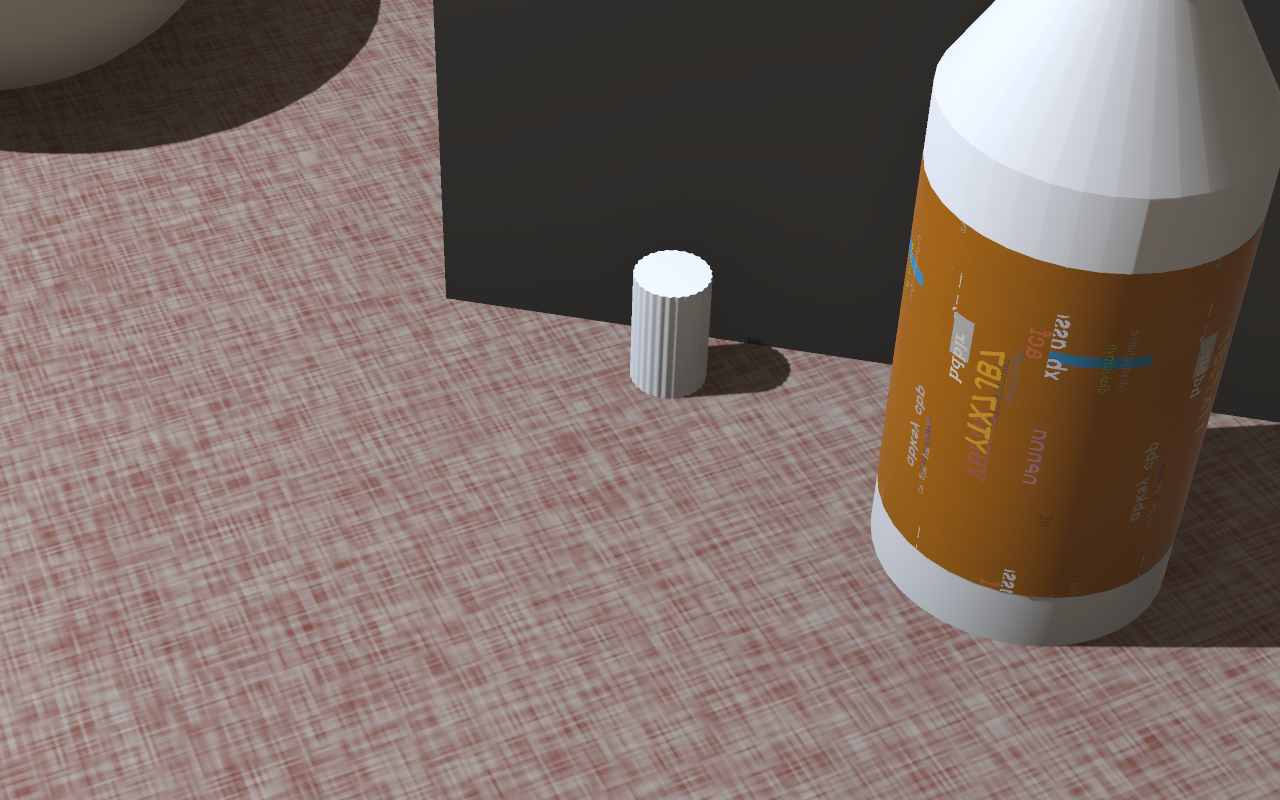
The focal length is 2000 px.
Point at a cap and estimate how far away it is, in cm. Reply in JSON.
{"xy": [670, 323], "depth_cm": 47.1}
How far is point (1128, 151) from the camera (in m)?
0.351
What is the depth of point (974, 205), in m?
0.370
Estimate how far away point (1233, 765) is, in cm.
40.4
